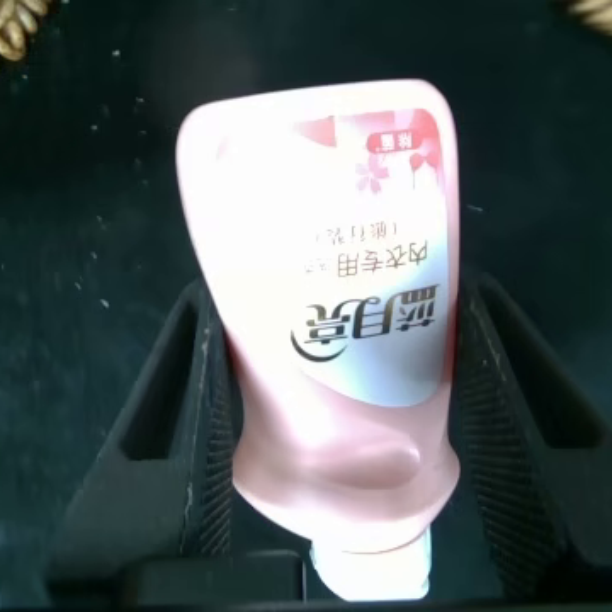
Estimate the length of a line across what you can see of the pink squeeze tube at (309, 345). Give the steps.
Real size ≈ 4.4 cm
Endpoints: (231, 352), (453, 335)
Size in pixels = √((453 − 231)² + (352 − 335)²) = 223 px
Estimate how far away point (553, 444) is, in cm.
8.1
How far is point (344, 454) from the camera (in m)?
0.112
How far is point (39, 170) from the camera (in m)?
0.122
